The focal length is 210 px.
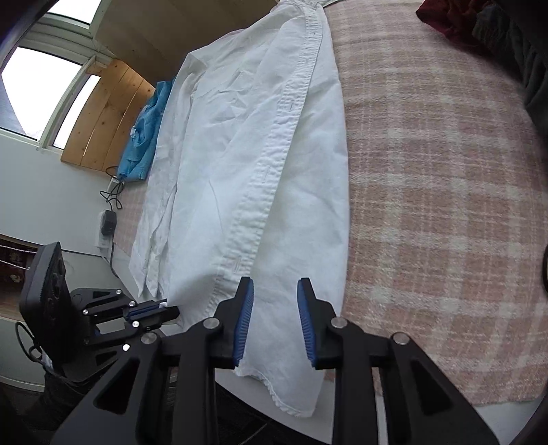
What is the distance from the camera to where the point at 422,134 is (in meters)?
0.113

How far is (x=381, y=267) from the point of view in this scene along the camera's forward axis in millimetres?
119

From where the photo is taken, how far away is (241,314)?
88 mm

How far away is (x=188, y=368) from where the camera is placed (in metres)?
0.054

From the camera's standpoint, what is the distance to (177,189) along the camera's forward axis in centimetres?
25.4

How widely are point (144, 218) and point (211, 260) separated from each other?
26.2cm

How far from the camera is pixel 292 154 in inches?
6.57

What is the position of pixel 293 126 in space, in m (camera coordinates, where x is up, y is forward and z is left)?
(0.087, 0.163, -0.016)

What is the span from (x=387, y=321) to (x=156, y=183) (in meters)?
0.375

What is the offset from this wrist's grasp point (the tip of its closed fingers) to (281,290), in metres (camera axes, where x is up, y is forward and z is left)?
(-0.009, 0.025, -0.004)

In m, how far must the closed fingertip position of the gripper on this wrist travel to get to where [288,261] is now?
0.030

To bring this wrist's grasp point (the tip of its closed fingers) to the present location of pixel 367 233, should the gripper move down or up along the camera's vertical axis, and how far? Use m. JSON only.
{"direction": "up", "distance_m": 0.034}

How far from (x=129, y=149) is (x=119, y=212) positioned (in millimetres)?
189

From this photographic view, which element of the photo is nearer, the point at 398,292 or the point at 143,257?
the point at 398,292

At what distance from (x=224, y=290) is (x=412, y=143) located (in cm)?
18.0

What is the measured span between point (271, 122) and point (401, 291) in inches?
6.72

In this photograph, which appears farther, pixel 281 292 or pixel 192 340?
pixel 281 292

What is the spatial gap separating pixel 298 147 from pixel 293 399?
7.97 inches

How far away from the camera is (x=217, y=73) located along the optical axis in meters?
0.234

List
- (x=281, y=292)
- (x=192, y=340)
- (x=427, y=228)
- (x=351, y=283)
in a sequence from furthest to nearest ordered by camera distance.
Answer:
(x=281, y=292) > (x=351, y=283) > (x=427, y=228) > (x=192, y=340)

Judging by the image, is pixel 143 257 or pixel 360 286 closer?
pixel 360 286

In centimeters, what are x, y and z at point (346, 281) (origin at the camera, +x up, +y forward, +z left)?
(-3.3, 13.0, -4.7)

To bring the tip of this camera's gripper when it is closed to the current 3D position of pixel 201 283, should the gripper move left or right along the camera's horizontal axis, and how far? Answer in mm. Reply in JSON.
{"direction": "left", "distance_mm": 61}

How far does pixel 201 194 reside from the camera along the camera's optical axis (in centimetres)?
20.5

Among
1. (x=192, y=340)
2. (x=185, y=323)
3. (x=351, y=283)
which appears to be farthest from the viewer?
(x=185, y=323)

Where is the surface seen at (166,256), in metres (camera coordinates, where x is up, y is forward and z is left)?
(-0.036, 0.259, 0.145)

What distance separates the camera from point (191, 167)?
22.5 centimetres
